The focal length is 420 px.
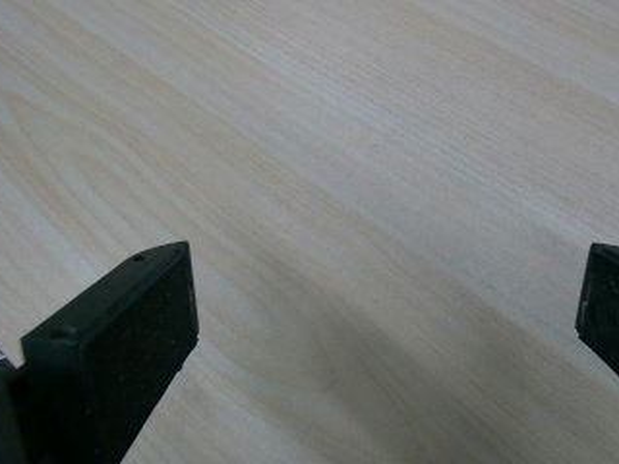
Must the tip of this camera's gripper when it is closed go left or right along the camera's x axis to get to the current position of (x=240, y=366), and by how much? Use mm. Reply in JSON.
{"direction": "left", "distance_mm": 40}

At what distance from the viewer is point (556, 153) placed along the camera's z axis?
0.419ft

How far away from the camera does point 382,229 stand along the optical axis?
0.437 feet

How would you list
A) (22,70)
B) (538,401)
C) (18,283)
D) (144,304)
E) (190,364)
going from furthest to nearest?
(22,70) > (18,283) > (190,364) > (538,401) > (144,304)

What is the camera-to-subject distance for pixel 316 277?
13.3 centimetres

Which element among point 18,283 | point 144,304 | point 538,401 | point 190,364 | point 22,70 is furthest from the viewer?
point 22,70

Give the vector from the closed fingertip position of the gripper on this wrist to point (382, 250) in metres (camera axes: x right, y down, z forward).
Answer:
(0.004, -0.003, 0.020)

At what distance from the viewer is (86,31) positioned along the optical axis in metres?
0.184

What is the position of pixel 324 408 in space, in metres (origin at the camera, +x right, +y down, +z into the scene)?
(0.004, 0.051, 0.122)

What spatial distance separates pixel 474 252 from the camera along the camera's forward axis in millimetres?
125

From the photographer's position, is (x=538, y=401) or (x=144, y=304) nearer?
(x=144, y=304)

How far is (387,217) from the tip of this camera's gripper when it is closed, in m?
0.027

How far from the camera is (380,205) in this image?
0.135 metres

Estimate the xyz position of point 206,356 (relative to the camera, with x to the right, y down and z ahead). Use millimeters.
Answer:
(-32, 39, 134)

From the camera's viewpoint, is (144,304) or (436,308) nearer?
(144,304)

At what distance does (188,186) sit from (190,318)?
0.072 metres

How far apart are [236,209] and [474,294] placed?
82 mm

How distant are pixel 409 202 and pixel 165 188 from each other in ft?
0.281

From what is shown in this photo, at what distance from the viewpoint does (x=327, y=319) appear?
0.129 metres

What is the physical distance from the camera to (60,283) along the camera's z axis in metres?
0.152

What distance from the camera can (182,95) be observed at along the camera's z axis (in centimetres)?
16.4

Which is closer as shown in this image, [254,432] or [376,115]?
[254,432]

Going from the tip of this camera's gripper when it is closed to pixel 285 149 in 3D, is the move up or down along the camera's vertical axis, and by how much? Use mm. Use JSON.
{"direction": "up", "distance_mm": 37}

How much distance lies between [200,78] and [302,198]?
66mm

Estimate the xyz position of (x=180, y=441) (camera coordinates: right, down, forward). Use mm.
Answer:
(-38, 62, 128)

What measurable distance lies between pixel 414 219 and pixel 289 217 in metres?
0.041

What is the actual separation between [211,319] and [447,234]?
0.079m
